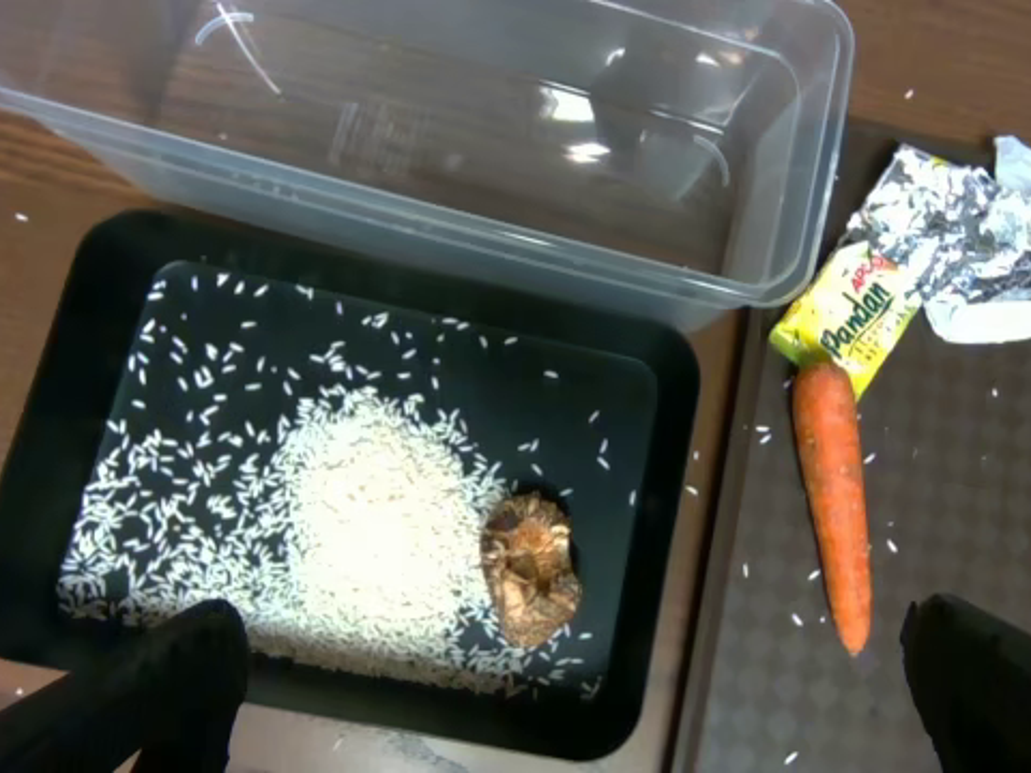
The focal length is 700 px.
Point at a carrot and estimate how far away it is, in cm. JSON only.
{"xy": [823, 396], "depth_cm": 32.1}
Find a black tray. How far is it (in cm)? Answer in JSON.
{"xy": [623, 361], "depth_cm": 34.2}
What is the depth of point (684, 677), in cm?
32.2
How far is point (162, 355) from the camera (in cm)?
32.3
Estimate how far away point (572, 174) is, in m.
0.356
